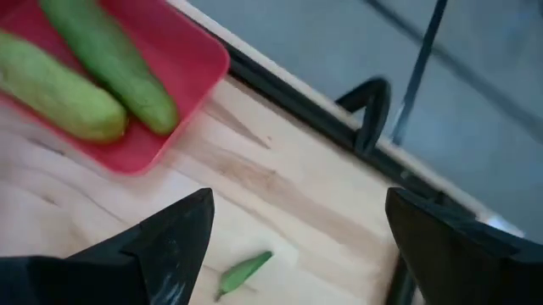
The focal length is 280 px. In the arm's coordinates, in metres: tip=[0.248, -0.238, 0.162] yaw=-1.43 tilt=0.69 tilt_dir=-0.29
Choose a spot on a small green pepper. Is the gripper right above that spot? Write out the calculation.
Small green pepper: at (242, 271)
Going straight down, the gripper lands at: (228, 216)
Offset right in the image: about 0.013 m
Offset up in the image: about -0.048 m
Image right, in the arm's axes = (cos(yaw), sin(yaw)) = (cos(-1.43), sin(-1.43)) = (0.140, -0.990)
Image up, in the arm's axes = (-sin(yaw), cos(yaw)) = (0.990, 0.140)
Move = offset right * image right + offset up * image up = 0.013 * (0.140, -0.990) + (-0.048) * (0.990, 0.140) = (-0.046, -0.020) m
New position = tip + move = (0.248, -0.238) + (-0.046, -0.020) = (0.202, -0.258) m
Distance to move = sqrt((-0.046)^2 + (-0.020)^2) = 0.050 m
Lined up (within 0.02 m)? 0.050 >= 0.02, so no
